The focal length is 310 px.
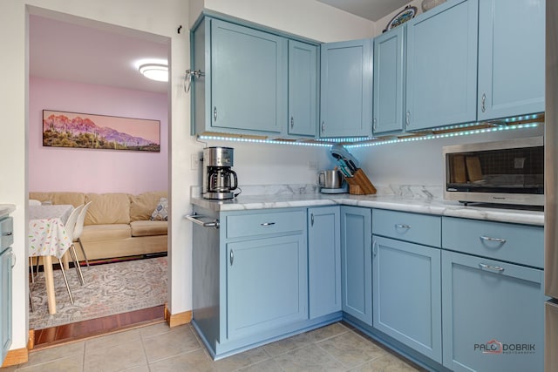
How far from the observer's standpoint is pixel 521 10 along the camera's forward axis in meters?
1.55

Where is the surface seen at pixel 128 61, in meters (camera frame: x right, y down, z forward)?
(-1.86, -1.54, 3.79)

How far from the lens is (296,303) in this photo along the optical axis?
6.78ft

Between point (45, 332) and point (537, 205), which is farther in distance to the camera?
point (45, 332)

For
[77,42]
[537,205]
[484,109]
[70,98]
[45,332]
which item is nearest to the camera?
[537,205]

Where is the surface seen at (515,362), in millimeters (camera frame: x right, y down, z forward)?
(1027, 768, 1328)

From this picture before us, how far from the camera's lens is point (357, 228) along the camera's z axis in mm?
2121

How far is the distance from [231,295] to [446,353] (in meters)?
1.20

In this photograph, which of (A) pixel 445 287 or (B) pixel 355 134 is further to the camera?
(B) pixel 355 134

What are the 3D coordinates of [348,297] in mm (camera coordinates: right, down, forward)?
(499, 803, 2203)

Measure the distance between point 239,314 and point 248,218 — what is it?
0.59 meters

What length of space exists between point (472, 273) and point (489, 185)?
467 millimetres

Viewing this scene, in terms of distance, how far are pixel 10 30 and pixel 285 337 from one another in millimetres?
2550

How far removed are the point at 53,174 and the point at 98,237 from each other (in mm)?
1342

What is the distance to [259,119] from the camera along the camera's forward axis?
7.43ft

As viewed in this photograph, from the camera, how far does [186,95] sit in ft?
7.53

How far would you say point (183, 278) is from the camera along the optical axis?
2316mm

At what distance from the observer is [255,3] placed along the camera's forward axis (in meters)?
2.16

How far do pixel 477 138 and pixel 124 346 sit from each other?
2701mm

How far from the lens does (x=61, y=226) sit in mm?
2385

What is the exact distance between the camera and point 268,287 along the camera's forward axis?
196 cm

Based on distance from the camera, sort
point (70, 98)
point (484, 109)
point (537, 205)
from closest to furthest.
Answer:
point (537, 205)
point (484, 109)
point (70, 98)

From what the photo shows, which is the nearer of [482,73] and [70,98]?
[482,73]
